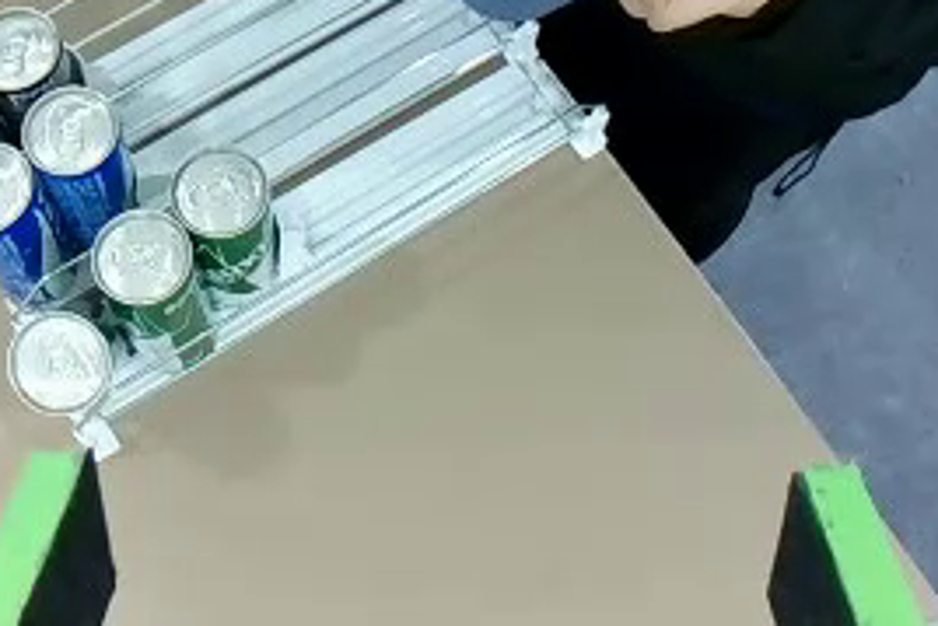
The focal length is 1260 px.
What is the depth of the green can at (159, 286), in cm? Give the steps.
Physical size ≈ 4.6 cm
Endpoints: (106, 298), (194, 279)
Apparent size = sqrt((194 - 106)^2 + (298 - 279)^2) = 90 px
Distance from the camera = focal length * physical size / apparent size = 1260 * 4.6 / 90 = 64.4 cm
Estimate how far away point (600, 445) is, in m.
0.74
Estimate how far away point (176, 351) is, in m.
0.73
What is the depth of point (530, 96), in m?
0.82
